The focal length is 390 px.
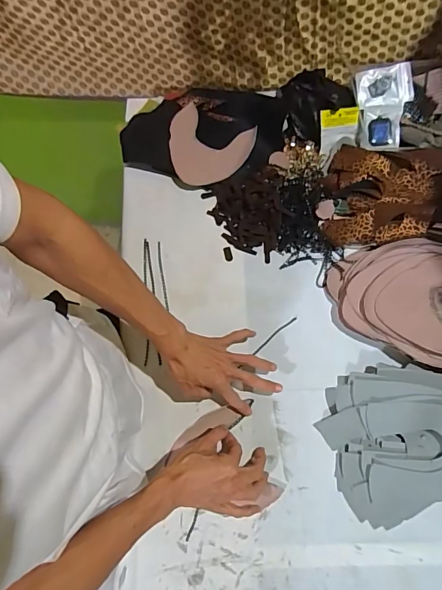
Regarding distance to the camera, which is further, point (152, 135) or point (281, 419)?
point (152, 135)

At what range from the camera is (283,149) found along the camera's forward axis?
755mm

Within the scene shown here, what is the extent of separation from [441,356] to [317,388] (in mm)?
195

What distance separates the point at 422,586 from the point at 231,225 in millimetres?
630

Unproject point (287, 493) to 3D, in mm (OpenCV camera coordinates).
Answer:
(100, 301, 590)

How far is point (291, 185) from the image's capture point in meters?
0.725

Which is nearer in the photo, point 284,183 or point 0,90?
point 284,183

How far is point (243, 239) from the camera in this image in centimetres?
71.8

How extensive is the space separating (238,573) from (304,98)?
0.795 metres

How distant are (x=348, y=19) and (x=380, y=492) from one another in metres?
0.850

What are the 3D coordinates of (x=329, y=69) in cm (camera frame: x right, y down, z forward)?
(24.1, -49.9, 86.3)

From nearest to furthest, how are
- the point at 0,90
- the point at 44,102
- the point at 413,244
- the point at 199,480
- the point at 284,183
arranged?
the point at 199,480
the point at 413,244
the point at 284,183
the point at 0,90
the point at 44,102

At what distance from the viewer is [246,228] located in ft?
2.361

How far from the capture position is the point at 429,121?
764 mm

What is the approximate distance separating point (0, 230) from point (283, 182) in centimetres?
53.9

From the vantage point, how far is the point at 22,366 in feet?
1.017

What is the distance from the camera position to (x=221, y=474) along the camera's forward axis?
519mm

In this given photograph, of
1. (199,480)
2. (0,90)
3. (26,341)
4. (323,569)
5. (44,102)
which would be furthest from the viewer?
(44,102)

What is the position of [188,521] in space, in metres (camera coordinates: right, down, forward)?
(-0.049, 0.339, 0.584)

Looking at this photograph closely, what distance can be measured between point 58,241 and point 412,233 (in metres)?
0.557

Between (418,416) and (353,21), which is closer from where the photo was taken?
(418,416)

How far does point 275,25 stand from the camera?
78.3 cm

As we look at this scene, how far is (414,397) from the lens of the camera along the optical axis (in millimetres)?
577
